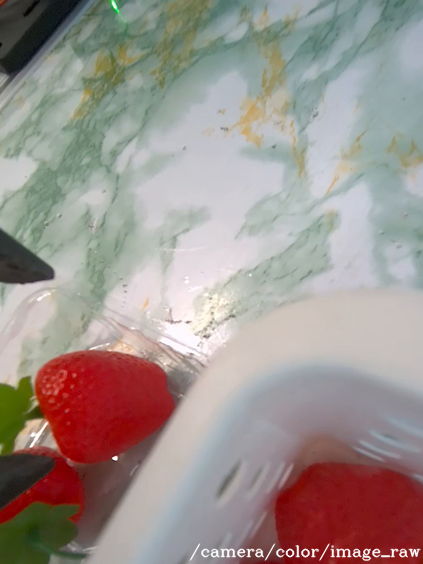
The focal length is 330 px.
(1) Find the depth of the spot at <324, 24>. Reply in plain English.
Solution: The depth is 19.4cm.
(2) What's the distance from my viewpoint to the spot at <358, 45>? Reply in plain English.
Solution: Approximately 18.2cm.
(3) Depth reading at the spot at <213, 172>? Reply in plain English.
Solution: It's roughly 17.2cm from the lens.
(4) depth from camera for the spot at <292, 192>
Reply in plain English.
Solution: Estimated at 15.4cm.
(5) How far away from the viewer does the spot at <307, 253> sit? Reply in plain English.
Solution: Estimated at 13.8cm.
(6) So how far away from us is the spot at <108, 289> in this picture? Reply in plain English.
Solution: 15.8cm or so.
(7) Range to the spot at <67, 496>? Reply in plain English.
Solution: Maybe 10.3cm.
